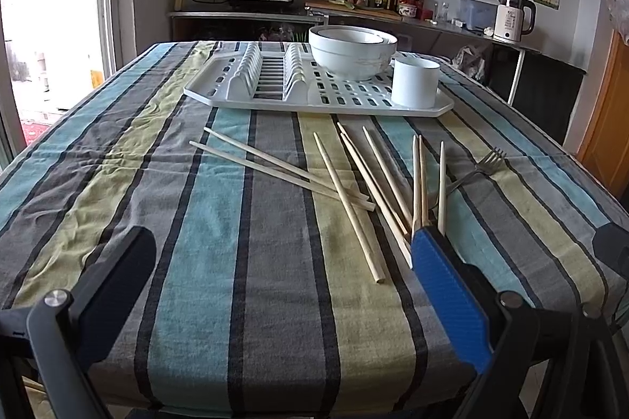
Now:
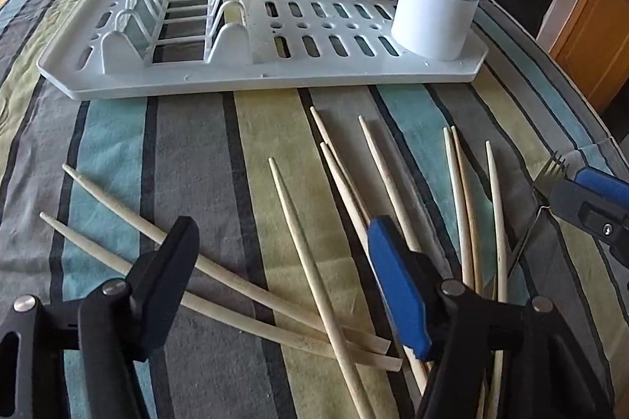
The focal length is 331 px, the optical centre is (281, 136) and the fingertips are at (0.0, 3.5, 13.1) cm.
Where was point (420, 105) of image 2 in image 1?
[401, 126]
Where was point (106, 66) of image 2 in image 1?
[228, 95]
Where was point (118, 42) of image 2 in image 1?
[238, 83]
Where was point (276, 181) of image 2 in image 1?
[317, 139]
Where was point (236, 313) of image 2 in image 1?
[292, 177]
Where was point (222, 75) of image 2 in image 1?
[292, 105]
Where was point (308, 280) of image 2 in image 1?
[328, 172]
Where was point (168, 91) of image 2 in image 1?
[264, 108]
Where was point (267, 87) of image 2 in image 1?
[315, 111]
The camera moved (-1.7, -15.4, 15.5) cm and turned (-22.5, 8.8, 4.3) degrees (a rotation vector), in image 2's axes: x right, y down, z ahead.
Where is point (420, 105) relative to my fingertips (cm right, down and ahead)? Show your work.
Same point in image 1: (401, 126)
Lens distortion: small
Corrected for the turn = (401, 126) rotated by (22.5, -8.8, -4.3) degrees = (348, -17)
Shift in y = -17 - 105 = -122 px
Pixels from centre = -17 - 136 = -153 px
Depth = (focal length × move down - pixels from centre × move ahead) / shift = (331 × (-15.4) - (-153) × 15.5) / (-122) = (-5097.4 - (-2371.5)) / (-122) = -2725.9 / (-122) = 22.3 cm
Right of the camera ≈ 10.1 cm
Down from the camera ≈ -2.3 cm
From the fingertips = (right, down, depth) - fingertips = (10.1, -2.3, 22.3) - (0.0, 3.5, 13.1) = (10.1, -5.8, 9.2) cm
Is that point where the fingertips would close? no
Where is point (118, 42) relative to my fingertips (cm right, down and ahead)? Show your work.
Same point in image 1: (238, 83)
Lens distortion: too large to triangulate
Depth by eye ≈ 19.3 cm
Right of the camera ≈ -10.8 cm
Down from the camera ≈ -6.2 cm
From the fingertips = (right, down, depth) - fingertips = (-10.8, -6.2, 19.3) - (0.0, 3.5, 13.1) = (-10.8, -9.7, 6.2) cm
Is that point where the fingertips would close? no
